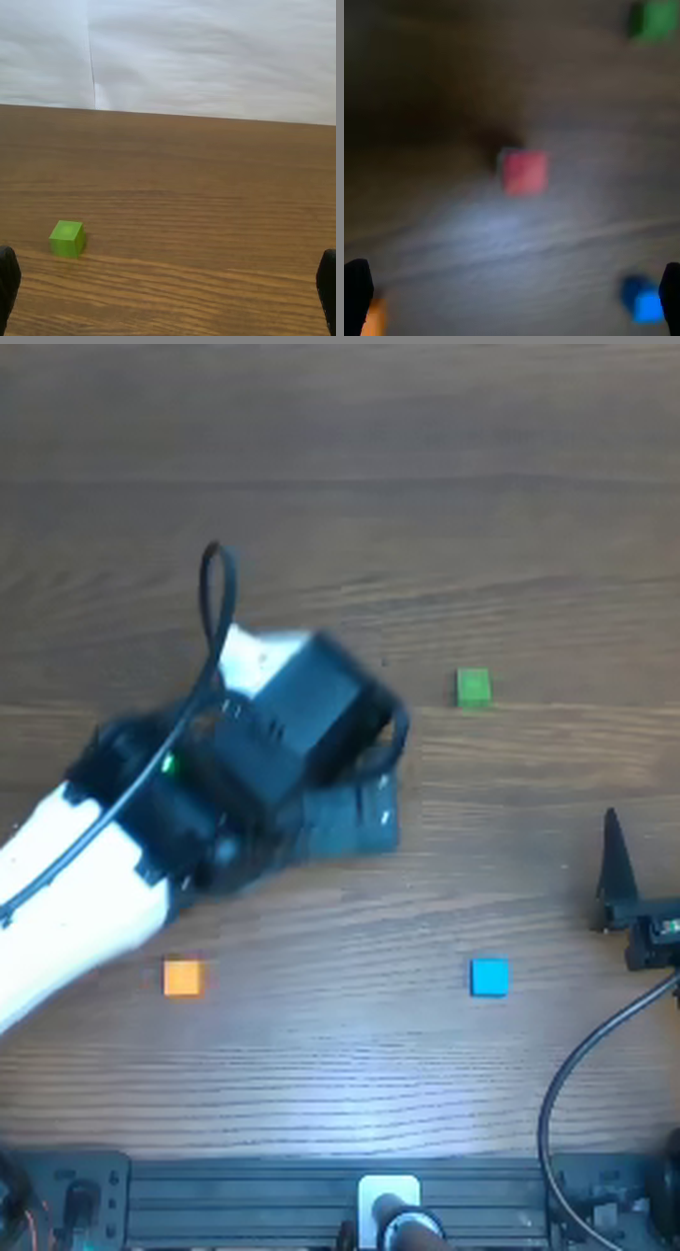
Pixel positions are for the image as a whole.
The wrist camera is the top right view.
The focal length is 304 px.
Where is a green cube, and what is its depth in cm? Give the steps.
Position in the image: (656, 18)
Endpoints: (627, 21), (679, 21)
Apparent span = 679 - 627 = 52 px
True span ≈ 4.0 cm
Depth = focal length · true span / apparent span = 304 · 4.0 / 52 = 23.4 cm
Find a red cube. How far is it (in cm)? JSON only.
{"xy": [525, 172], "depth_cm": 21.9}
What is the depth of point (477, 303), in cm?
25.7
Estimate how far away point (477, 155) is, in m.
0.247
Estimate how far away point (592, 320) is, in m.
0.275
